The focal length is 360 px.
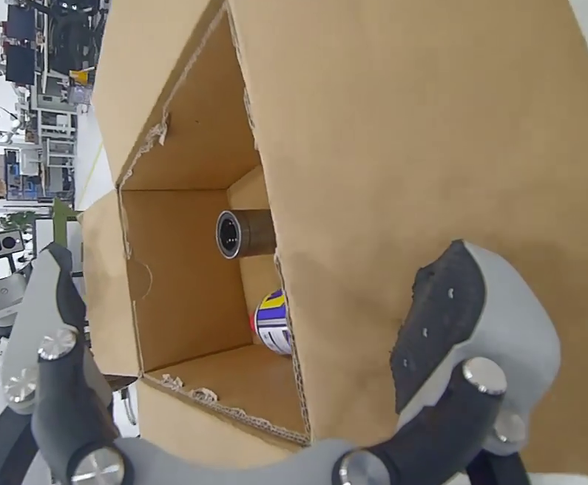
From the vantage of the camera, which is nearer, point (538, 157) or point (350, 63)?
point (538, 157)

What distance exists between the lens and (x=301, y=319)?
15.0 centimetres

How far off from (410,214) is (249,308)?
1.056 ft

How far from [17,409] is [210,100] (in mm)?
228

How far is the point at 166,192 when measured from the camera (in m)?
0.389

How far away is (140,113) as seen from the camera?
259mm

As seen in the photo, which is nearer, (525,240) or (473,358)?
(473,358)

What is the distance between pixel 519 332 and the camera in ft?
0.261

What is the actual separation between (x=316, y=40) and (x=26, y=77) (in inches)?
205.38

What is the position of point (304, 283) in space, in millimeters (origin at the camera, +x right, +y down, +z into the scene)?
(3, 18, 149)

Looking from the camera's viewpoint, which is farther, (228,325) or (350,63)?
(228,325)

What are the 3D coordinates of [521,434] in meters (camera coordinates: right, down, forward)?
(0.048, 0.041, 0.078)

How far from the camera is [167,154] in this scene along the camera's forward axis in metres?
0.306

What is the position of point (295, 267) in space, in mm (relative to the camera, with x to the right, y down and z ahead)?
(-1, 11, 151)

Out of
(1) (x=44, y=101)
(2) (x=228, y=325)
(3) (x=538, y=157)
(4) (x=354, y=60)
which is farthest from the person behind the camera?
(1) (x=44, y=101)

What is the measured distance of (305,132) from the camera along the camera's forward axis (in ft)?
0.479

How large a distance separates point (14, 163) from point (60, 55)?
6.419 feet

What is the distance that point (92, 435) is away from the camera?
0.062 m

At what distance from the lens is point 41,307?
8.6 centimetres

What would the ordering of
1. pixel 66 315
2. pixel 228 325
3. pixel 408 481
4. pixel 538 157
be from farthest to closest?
pixel 228 325, pixel 538 157, pixel 66 315, pixel 408 481

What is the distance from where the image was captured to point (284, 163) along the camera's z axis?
0.151 meters

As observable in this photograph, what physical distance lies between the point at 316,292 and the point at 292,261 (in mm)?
16

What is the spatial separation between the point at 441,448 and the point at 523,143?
93 mm
